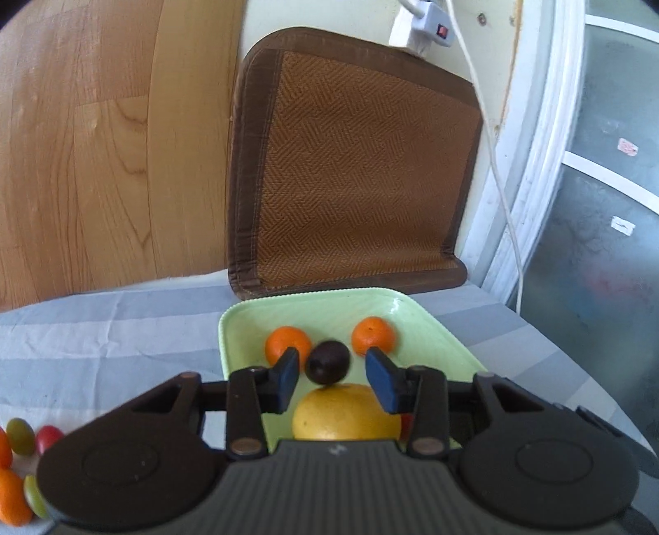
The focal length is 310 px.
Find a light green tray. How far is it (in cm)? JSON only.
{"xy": [428, 324], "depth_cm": 25.8}
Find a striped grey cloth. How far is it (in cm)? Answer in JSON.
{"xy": [103, 329], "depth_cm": 24.4}
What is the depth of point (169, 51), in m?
0.20
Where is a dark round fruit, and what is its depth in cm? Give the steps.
Location: (328, 362)
Edge pixels: (308, 355), (348, 371)
Apparent size = √((348 - 308)² + (371 - 355)²) = 43 px
Actual size ≈ 2.2 cm
Depth = focal length · actual size / apparent size = 310 · 2.2 / 43 = 15.9 cm
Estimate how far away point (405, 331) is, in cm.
27.6
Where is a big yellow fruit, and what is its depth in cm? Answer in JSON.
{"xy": [346, 413], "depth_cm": 15.0}
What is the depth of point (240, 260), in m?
0.36
